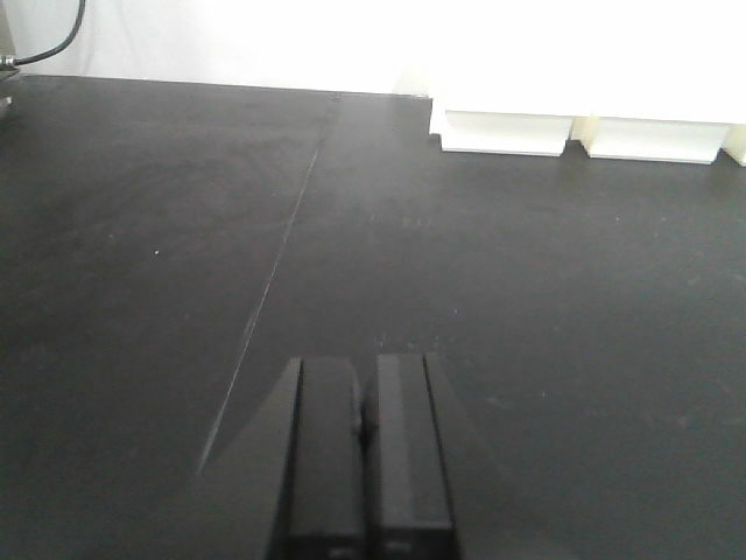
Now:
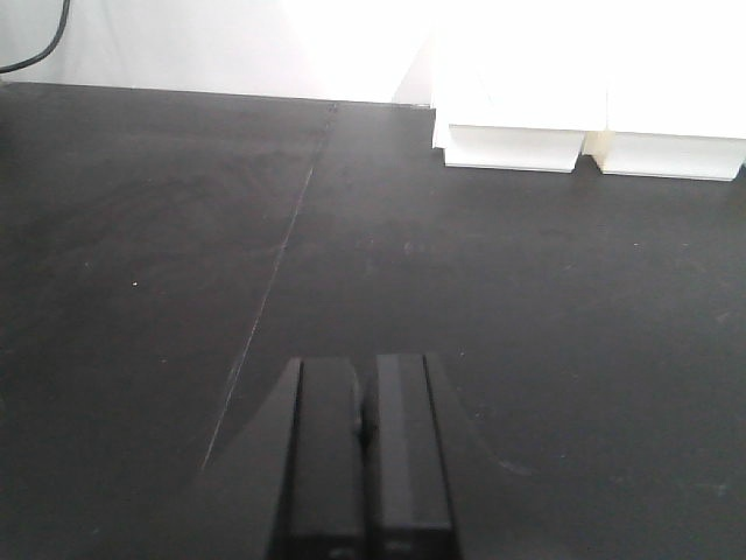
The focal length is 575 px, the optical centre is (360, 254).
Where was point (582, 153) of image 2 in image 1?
[570, 138]
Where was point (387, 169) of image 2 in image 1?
[387, 153]
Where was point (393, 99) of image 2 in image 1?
[393, 90]
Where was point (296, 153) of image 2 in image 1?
[301, 139]
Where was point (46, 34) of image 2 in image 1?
[62, 30]
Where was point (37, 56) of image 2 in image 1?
[54, 49]
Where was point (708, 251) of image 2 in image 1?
[684, 225]
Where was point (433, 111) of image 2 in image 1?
[430, 101]
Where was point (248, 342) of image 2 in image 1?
[261, 301]
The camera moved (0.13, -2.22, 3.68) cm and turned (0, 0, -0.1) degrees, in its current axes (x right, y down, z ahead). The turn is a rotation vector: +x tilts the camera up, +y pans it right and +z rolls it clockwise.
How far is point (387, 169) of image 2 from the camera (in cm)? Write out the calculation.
Same point in image 1: (387, 153)
Lens distortion: small
Corrected for the turn = (387, 153) rotated by (0, 0, 0.1) degrees = (387, 153)
Disparity in y = 153 - 169 = -16 px
Pixels from centre = 153 - 254 = -101 px
Depth = (focal length * move down - pixels from centre * move ahead) / disparity = (575 * (-2.22) - (-101) * 3.68) / (-16) = (-1276.5 - (-371.68)) / (-16) = -904.82 / (-16) = 56.6 cm
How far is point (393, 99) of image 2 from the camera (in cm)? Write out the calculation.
Same point in image 1: (393, 90)
Lens distortion: small
Corrected for the turn = (393, 90) rotated by (0, 0, 0.1) degrees = (393, 90)
Disparity in y = 90 - 99 = -9 px, too small to triangulate
Depth by eye ~ 76.9 cm
